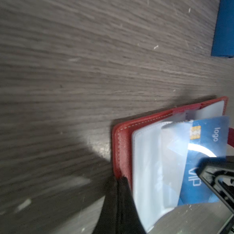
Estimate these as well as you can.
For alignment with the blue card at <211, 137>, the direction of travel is right.
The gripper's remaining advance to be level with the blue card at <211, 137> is 0.8 inches.
